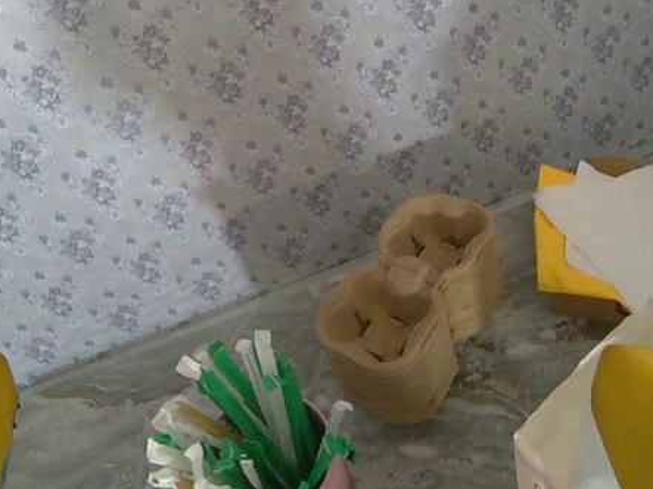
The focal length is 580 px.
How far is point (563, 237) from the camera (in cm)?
62.0
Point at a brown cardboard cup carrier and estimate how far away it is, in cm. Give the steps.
Location: (383, 333)
Opposite edges: (365, 270), (415, 421)
Size in pixels = √((415 − 365)² + (421 − 270)²) = 159 px
Physical size ≈ 14.3 cm
Distance = focal length × physical size / size in pixels = 580 × 14.3 / 159 = 52.2 cm
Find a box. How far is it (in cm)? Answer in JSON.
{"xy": [547, 439], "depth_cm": 27.5}
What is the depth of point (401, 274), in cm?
55.1
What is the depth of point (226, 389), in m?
0.420
